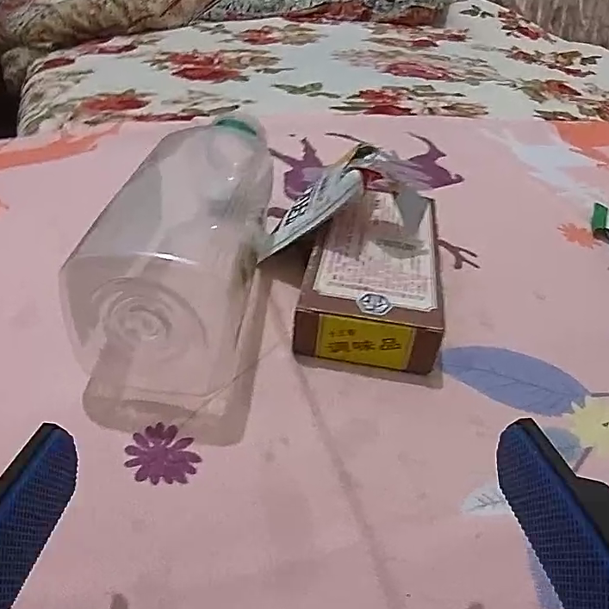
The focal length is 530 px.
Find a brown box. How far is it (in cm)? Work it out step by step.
Pixel: (373, 288)
Edges: (307, 267), (441, 289)
Size in pixels = sqrt((441 - 307)^2 + (289 - 267)^2) = 136 px
Real size: about 5.8 cm
Depth = focal length * real size / size in pixels = 530 * 5.8 / 136 = 22.6 cm
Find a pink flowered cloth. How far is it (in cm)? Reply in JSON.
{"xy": [287, 583], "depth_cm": 14.1}
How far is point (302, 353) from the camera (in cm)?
21.7
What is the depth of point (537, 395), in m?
0.205
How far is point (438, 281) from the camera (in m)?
0.224
